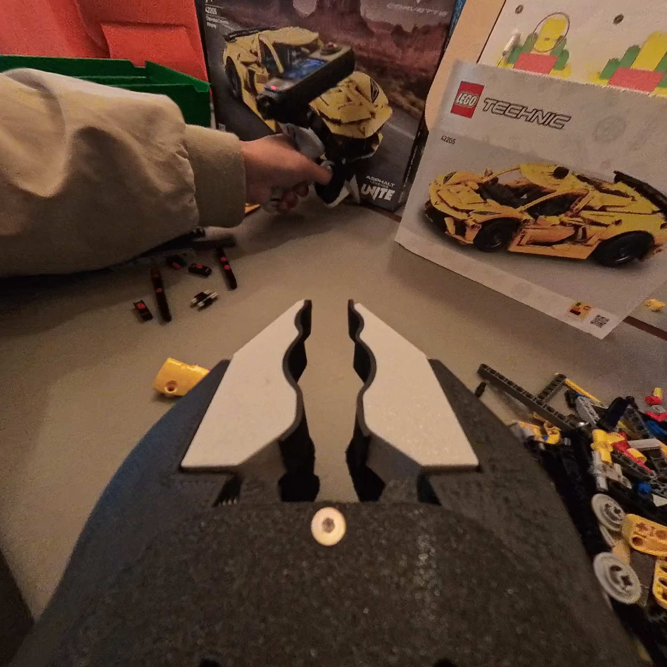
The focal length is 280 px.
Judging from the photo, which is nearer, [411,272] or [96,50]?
[411,272]

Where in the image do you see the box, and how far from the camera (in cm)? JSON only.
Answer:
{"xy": [361, 47], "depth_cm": 36.1}

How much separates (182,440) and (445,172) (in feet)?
1.20

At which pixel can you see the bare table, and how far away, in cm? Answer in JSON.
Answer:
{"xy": [324, 252], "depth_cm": 36.2}

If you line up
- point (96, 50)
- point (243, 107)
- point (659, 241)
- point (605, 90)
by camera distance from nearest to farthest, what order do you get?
point (605, 90), point (659, 241), point (243, 107), point (96, 50)

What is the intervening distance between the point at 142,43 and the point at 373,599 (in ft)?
2.90

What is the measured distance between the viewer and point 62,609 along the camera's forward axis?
0.04m

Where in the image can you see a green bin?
(108, 79)

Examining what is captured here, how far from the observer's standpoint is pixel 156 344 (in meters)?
0.24

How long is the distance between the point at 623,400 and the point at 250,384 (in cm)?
32.6

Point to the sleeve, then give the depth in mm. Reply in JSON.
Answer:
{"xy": [90, 162], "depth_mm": 207}

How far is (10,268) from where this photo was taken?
22.2 centimetres

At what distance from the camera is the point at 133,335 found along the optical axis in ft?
0.79

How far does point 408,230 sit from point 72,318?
0.38 metres

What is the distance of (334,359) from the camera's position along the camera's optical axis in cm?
25.0

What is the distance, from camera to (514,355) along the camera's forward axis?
27.9 cm

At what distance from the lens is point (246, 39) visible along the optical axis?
41.9cm

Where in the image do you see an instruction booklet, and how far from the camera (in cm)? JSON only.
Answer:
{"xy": [541, 180], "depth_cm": 27.7}

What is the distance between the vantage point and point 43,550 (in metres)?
0.14

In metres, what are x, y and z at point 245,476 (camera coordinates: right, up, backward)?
(-0.020, -0.032, -0.063)

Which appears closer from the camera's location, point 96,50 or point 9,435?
point 9,435

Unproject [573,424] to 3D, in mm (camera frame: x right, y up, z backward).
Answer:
(178, -68, -208)
